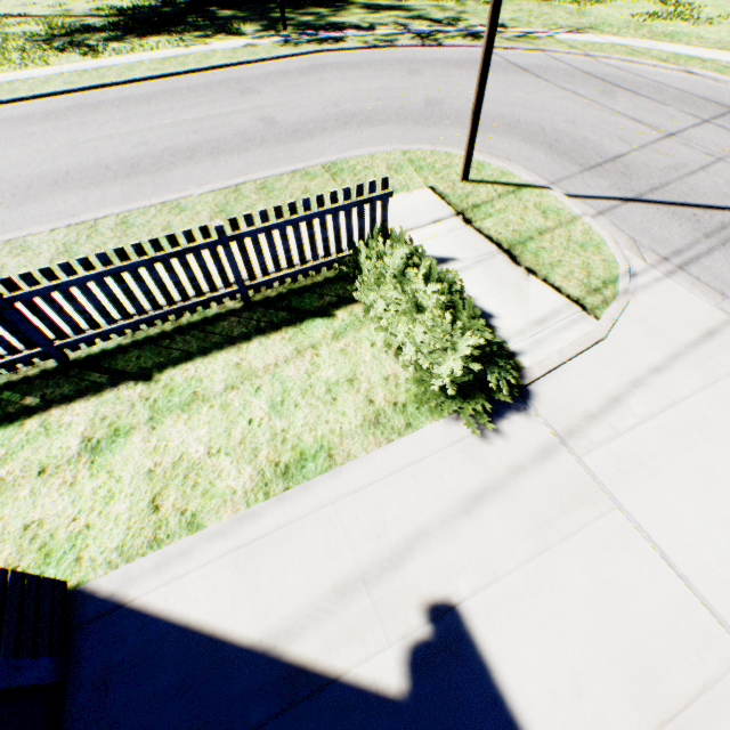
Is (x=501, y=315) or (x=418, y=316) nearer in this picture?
(x=418, y=316)

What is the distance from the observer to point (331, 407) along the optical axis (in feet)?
14.2

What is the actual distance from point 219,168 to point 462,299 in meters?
6.77

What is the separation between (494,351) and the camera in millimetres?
4277

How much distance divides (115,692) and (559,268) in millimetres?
6931

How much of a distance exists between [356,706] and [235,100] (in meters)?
13.8

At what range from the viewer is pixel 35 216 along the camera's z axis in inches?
285

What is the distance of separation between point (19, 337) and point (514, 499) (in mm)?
6011

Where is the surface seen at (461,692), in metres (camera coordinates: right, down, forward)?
(0.73, 2.49, 2.77)

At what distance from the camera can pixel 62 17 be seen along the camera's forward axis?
19656 millimetres

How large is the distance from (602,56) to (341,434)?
16039 millimetres

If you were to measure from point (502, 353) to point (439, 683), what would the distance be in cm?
323

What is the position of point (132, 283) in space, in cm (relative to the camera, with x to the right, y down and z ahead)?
(-363, -128, 571)

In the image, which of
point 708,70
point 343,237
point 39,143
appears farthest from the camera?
point 708,70

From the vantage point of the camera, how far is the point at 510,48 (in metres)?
13.2

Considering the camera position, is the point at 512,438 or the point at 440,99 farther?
the point at 440,99

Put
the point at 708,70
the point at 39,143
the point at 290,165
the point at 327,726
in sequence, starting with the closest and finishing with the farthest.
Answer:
the point at 327,726, the point at 290,165, the point at 39,143, the point at 708,70

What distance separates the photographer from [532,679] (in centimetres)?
281

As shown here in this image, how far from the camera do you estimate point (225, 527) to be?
3.55m

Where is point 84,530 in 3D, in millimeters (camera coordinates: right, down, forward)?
(-2745, 1627, 3578)

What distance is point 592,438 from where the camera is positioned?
3984 mm

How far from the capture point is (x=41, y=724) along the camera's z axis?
262 cm
